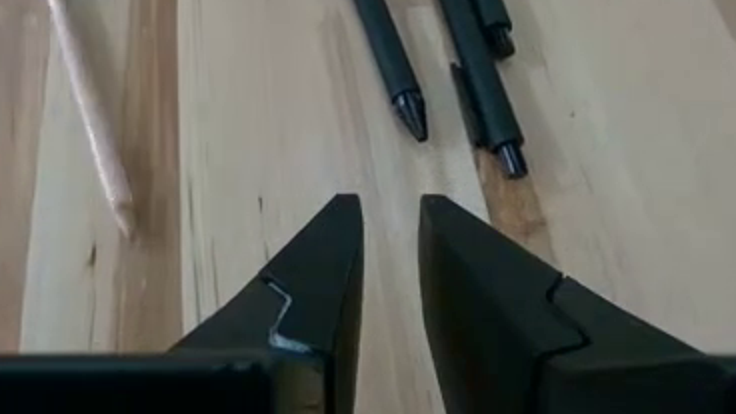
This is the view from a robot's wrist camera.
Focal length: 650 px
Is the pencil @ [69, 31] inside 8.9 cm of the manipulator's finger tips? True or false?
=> false
